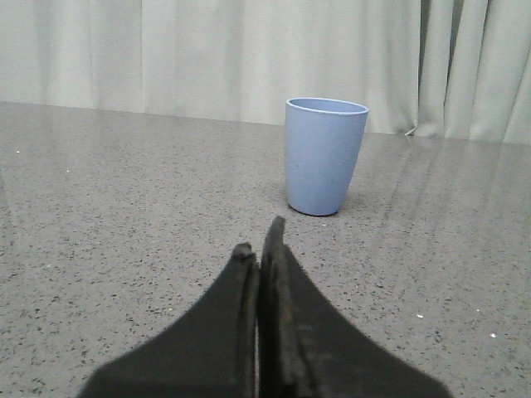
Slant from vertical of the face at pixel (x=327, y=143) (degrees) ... 7
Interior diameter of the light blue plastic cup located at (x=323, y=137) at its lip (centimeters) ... 7.5
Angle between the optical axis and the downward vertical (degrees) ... 68
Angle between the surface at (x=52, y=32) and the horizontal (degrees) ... 88
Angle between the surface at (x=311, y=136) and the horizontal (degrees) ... 84
